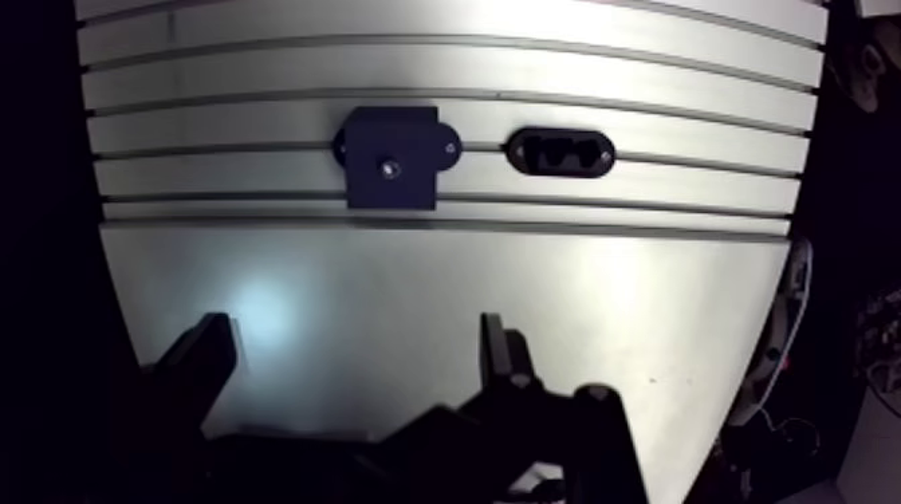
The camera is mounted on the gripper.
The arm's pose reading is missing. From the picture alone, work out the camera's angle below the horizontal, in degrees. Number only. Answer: 67
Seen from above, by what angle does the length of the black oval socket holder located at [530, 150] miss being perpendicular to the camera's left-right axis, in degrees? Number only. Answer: 89
